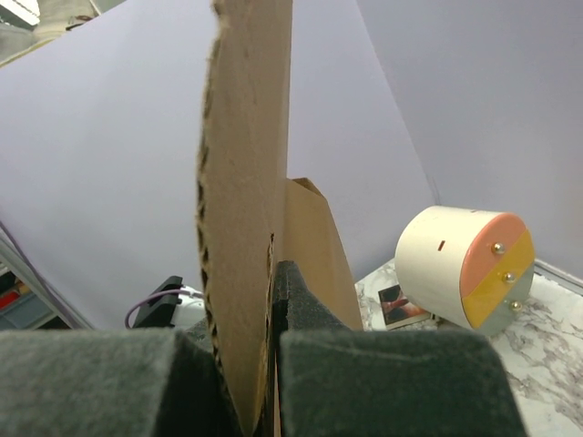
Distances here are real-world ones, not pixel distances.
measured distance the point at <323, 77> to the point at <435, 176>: 44.0 centimeters
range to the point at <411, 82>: 91.0 centimeters
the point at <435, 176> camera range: 106.5 centimeters
